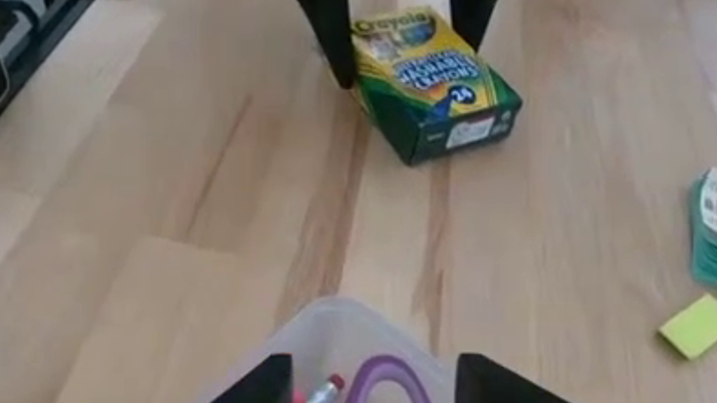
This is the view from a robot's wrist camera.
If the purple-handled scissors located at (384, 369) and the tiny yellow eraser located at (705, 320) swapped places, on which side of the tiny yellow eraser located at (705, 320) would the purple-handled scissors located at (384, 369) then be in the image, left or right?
Right
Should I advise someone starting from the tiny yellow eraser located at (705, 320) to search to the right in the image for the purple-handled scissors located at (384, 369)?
No
